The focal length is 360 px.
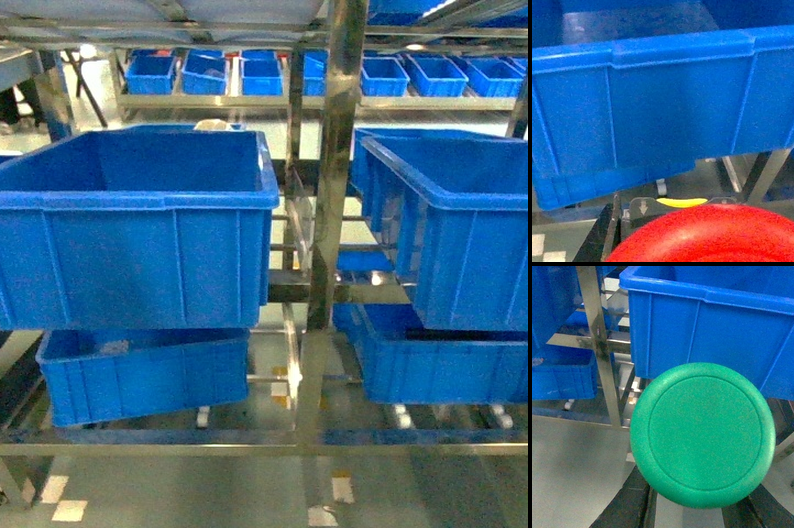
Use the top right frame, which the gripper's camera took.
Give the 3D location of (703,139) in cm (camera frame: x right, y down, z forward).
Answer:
(4.4, 1.0, 40.3)

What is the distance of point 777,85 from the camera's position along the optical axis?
364mm

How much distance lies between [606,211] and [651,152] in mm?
313

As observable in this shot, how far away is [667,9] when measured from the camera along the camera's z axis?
74.9 cm

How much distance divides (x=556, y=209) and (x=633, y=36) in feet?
1.568

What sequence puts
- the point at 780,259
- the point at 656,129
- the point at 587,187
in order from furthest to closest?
1. the point at 587,187
2. the point at 656,129
3. the point at 780,259

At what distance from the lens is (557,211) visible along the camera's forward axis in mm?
871

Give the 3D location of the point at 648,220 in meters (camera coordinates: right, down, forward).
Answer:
(-0.004, 0.023, 0.090)

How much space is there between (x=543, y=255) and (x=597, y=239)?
1.115m

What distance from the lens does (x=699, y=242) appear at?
0.208ft

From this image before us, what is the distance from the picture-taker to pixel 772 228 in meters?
0.066

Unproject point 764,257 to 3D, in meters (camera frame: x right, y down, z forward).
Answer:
(0.018, 0.023, 0.063)

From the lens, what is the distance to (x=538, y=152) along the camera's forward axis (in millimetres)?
367

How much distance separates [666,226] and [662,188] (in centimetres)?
89.2

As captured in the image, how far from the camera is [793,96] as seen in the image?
37.9cm

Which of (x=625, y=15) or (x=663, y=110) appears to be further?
(x=625, y=15)

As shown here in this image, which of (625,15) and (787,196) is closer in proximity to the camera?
(625,15)

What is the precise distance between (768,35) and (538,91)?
207mm

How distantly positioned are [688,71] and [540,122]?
14.8cm

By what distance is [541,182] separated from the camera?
0.797m

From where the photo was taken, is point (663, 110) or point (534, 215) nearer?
point (663, 110)

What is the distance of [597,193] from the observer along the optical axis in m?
0.878

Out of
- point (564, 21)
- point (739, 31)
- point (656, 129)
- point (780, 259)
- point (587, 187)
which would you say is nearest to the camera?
point (780, 259)
